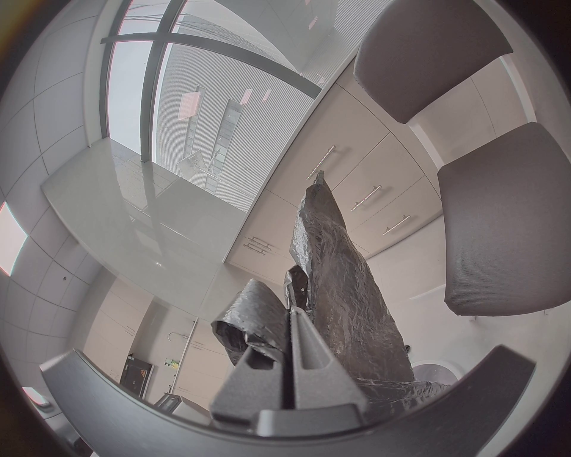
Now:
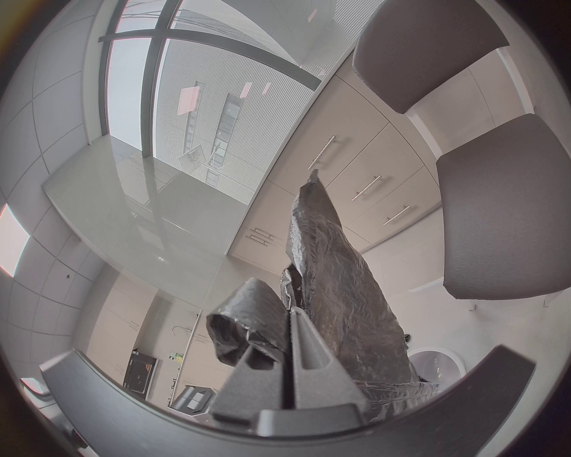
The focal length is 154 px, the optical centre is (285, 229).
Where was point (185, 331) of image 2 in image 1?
[181, 338]
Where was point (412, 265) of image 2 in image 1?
[412, 275]
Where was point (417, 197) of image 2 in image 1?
[417, 207]
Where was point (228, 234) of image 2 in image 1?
[226, 241]
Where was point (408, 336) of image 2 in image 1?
[407, 347]
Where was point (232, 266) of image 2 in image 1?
[229, 274]
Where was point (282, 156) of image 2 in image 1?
[281, 165]
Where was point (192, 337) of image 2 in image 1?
[188, 343]
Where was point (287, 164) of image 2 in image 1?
[286, 173]
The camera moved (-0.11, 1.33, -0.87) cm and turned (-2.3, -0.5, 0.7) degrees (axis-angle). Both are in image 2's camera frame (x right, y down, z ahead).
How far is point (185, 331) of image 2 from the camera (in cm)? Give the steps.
In image 1: (181, 338)
Lens distortion: too large to triangulate
Depth: about 192.3 cm
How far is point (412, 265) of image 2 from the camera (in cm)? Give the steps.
In image 1: (412, 275)
Lens distortion: too large to triangulate
Depth: about 61.7 cm
